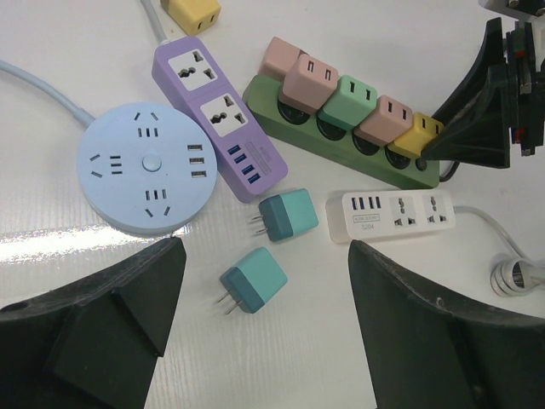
quick one: does the white power strip at (368, 216) move right or left to get to the round blue socket hub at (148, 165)? -> Left.
To reach the green power strip at (341, 148) in this image, which way should the white power strip at (368, 216) go vertically? -> Up.
The green power strip at (341, 148) doesn't move. Which way, right or left, does the round blue socket hub need to travel in the image to reach it? -> Right.
